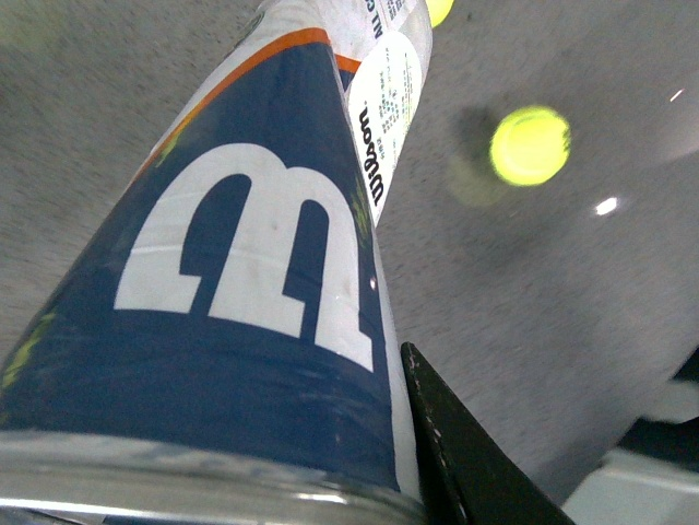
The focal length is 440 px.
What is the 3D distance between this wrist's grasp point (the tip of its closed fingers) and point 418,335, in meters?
0.252

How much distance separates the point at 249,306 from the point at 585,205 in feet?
1.494

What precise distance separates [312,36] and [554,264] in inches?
14.36

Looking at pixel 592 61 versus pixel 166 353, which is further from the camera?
pixel 592 61

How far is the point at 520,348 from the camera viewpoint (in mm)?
381

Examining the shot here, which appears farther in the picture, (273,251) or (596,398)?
(596,398)

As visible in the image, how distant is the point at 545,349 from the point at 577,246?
11.0 cm

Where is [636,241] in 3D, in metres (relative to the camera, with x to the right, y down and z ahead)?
(0.302, -0.029, 0.455)

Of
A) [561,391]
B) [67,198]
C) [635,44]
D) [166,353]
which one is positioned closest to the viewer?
[166,353]

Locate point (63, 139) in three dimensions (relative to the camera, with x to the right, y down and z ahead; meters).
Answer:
(-0.187, -0.085, 0.283)

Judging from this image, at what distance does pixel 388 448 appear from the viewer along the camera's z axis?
65 millimetres

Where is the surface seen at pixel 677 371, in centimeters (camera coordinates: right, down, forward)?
(34.2, 10.6, 44.8)

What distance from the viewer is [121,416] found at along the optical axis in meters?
0.054

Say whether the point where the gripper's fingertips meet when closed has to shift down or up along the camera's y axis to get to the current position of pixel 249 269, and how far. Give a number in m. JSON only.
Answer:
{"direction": "up", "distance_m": 0.021}

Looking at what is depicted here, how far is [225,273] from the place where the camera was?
64 mm

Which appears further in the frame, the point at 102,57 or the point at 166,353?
the point at 102,57

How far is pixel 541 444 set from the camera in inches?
14.69

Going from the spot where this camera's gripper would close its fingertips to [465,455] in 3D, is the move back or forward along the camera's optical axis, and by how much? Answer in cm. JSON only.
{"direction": "back", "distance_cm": 3.6}

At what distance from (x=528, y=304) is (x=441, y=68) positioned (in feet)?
0.747

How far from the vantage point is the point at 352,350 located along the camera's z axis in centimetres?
6.8

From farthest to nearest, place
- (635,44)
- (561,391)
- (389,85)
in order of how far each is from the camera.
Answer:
(635,44)
(561,391)
(389,85)

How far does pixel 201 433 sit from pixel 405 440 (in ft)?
0.106

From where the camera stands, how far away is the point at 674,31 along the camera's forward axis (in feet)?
1.762

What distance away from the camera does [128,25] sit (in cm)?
30.8

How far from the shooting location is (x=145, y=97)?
30.5 centimetres

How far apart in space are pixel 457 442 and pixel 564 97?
18.78 inches

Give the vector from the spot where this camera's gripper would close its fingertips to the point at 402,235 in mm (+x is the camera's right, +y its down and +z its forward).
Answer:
(35, -48, 253)
